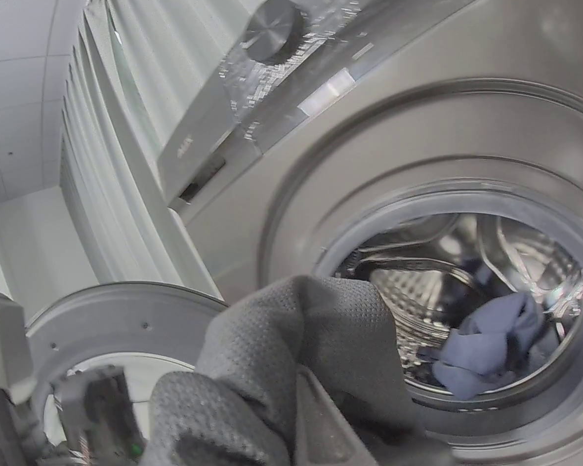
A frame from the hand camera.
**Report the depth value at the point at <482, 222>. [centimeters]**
Approximately 38.6cm.

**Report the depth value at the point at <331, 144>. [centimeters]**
Approximately 21.2cm.

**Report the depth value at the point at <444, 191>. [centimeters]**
Approximately 17.1cm.

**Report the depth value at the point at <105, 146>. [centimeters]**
Approximately 139.2cm.

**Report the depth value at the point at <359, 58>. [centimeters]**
Approximately 16.1cm.

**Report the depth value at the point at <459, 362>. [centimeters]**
Approximately 31.9cm.

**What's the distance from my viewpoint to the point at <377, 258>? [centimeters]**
Approximately 54.4cm.

